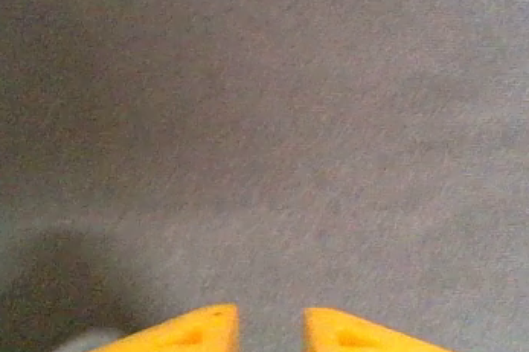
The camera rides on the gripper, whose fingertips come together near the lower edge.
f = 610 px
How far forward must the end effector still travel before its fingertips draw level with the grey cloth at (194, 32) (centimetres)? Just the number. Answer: 8.1
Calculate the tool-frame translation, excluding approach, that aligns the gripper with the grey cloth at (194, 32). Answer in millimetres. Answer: left 19 / up 22
